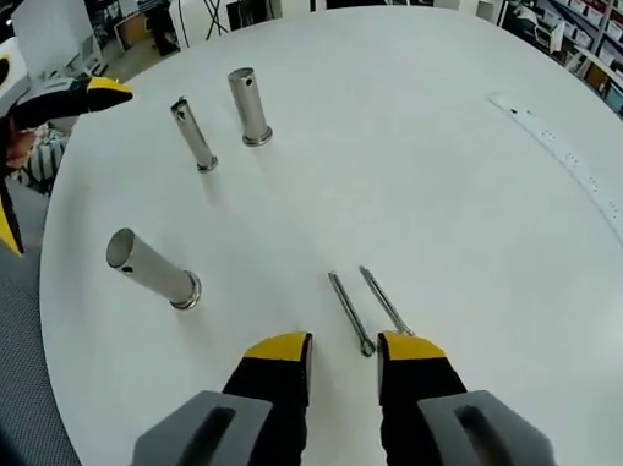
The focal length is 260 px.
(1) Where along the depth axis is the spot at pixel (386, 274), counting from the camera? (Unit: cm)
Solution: 14.7
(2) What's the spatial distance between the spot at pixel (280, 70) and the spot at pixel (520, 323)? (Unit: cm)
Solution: 35.1
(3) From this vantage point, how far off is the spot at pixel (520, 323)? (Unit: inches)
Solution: 4.7
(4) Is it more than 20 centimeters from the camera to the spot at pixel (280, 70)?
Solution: yes
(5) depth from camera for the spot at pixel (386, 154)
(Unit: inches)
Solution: 7.6
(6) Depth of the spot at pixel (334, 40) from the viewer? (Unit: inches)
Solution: 12.6
